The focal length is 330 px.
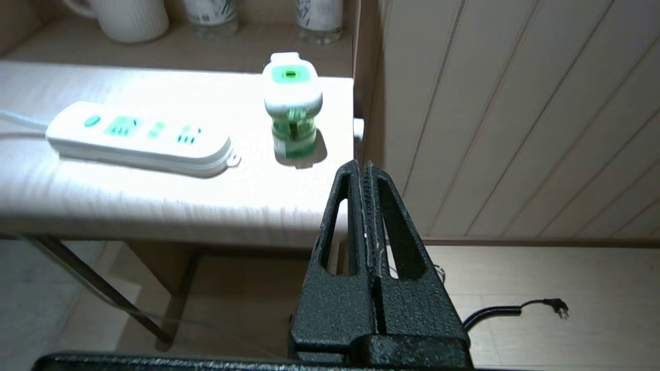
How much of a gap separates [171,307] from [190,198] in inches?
30.52

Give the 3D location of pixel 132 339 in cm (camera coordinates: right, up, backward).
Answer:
(-52.5, -40.1, -86.3)

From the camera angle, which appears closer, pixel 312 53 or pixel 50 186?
pixel 50 186

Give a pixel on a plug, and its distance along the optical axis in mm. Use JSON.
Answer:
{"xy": [555, 304], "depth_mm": 975}

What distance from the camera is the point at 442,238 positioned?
41.62 inches

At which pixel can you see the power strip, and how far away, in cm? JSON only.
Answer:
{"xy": [139, 138], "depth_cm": 29.4}

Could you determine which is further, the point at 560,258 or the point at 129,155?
the point at 560,258

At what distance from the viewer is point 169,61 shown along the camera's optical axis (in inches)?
17.53

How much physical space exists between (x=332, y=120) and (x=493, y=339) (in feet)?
2.85

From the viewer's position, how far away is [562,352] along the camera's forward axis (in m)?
0.89

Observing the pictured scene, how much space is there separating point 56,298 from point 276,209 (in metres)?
1.01

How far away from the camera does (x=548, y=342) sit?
0.91 metres

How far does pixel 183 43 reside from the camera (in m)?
0.47

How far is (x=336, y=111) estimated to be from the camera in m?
0.37

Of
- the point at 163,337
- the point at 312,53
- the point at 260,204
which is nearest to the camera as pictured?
the point at 260,204

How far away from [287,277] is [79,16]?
75.1cm

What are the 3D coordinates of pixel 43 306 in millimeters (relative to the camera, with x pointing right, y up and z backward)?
(-798, -332, -908)

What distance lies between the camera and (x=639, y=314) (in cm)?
96.9

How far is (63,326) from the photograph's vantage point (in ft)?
2.88
